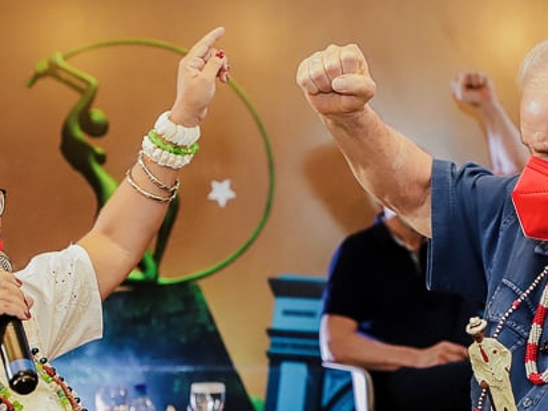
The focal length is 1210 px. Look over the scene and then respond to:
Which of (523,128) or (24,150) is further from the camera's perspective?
(24,150)

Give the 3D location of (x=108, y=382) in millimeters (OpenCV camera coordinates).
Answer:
(-739, 789, 5381)

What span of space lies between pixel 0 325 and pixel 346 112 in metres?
0.82

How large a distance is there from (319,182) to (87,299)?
3.19m

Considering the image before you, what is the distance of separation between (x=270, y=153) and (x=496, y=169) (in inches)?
40.8

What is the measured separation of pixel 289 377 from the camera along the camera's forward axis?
215 inches

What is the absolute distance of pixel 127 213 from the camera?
247 cm

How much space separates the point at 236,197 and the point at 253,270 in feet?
1.12

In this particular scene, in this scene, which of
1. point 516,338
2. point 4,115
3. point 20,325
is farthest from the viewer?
point 4,115

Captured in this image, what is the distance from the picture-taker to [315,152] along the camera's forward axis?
18.2ft

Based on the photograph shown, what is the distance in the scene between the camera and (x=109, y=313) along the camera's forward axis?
17.8 ft

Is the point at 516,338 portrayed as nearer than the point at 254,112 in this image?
Yes

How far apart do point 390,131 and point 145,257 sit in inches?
122

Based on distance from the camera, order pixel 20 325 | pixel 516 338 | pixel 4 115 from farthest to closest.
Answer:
pixel 4 115 > pixel 516 338 > pixel 20 325

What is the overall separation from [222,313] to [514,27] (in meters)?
1.88

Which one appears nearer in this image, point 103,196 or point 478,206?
point 478,206

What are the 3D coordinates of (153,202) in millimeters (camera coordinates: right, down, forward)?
(-247, -5, 2485)

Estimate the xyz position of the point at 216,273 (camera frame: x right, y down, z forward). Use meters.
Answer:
(-0.26, 0.31, 5.47)

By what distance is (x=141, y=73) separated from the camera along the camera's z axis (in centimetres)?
545

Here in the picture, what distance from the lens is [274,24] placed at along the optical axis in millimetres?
5526

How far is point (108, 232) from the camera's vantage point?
248 centimetres

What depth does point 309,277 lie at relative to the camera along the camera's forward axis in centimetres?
548

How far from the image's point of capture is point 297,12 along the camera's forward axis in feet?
18.1
